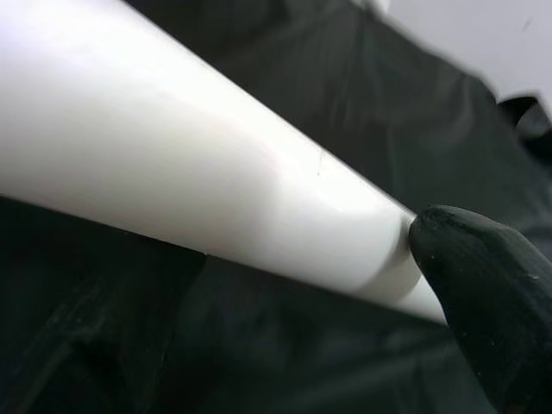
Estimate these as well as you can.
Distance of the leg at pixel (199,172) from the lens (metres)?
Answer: 0.060 metres.
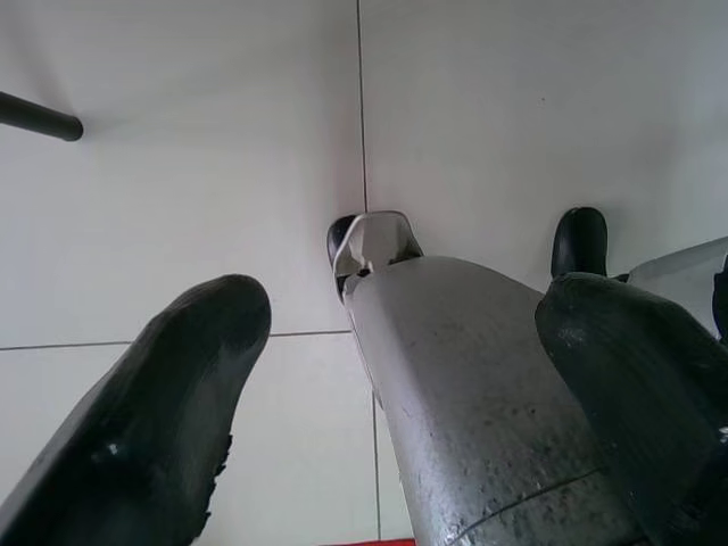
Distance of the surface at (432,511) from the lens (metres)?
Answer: 0.097 metres.
